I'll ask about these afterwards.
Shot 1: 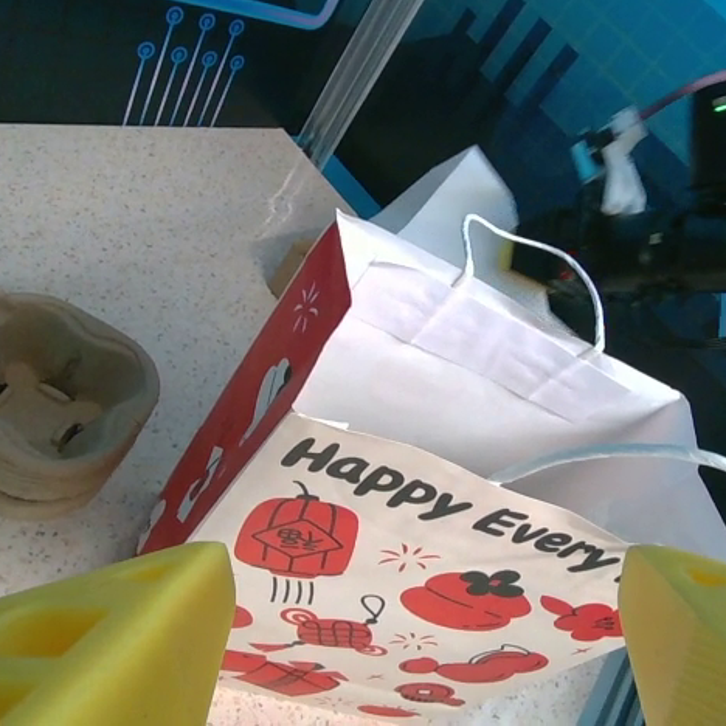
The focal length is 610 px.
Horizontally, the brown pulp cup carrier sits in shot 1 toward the left.
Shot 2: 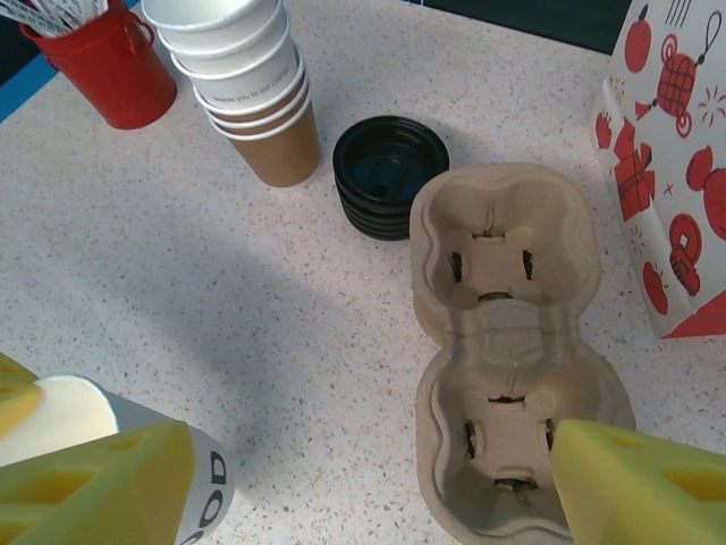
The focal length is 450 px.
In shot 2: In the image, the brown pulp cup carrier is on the right.
